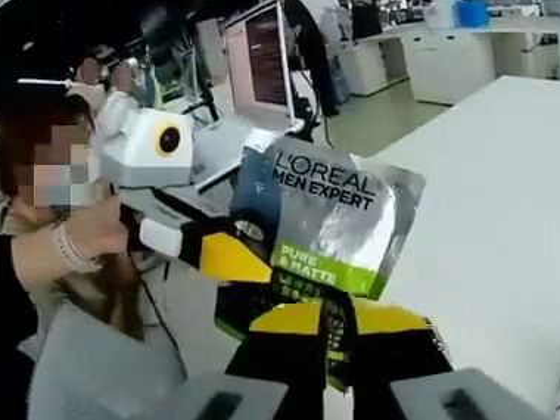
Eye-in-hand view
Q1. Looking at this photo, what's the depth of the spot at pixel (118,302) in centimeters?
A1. Depth: 71.0 centimetres.

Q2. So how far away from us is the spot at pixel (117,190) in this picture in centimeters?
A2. Looks like 23.0 centimetres.

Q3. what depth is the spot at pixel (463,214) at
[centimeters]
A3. Maybe 39.5 centimetres.

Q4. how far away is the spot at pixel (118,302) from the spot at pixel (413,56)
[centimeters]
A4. Close to 303.2 centimetres.

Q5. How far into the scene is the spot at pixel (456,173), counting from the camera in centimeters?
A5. The camera is 47.8 centimetres from the spot at pixel (456,173).

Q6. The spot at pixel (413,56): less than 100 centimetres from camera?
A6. No.

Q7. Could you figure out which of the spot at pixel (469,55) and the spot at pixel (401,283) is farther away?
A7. The spot at pixel (469,55) is farther.

